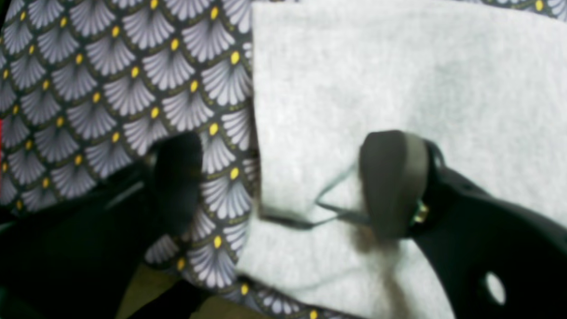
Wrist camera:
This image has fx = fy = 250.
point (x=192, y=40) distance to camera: 14.3 cm
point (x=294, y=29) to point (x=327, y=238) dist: 10.9 cm
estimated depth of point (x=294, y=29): 13.2 cm
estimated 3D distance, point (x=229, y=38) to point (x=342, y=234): 12.0 cm
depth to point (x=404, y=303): 12.4 cm
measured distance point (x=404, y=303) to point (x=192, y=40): 17.9 cm
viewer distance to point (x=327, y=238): 12.9 cm
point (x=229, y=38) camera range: 13.9 cm
